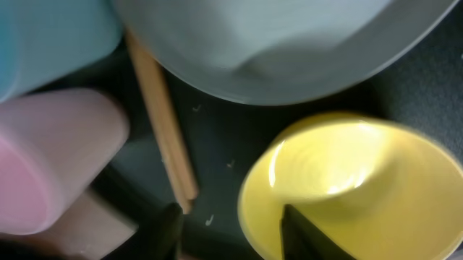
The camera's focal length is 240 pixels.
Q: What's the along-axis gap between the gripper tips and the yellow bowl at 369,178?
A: 2.7 inches more.
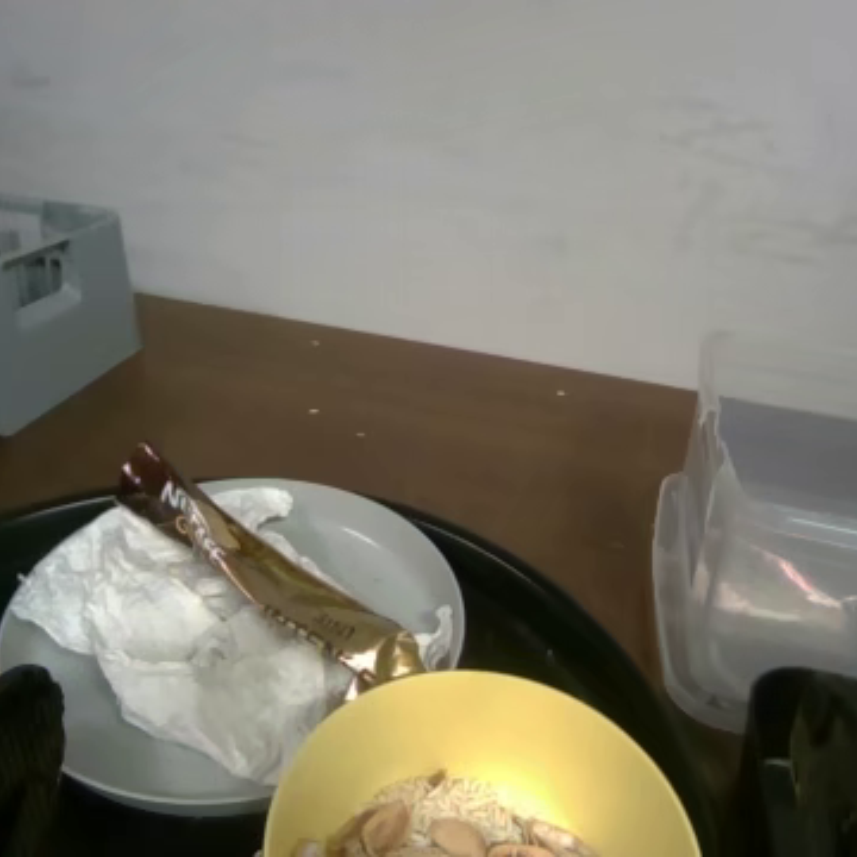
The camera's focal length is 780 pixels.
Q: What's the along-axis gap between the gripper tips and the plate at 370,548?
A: 9.9 inches more.
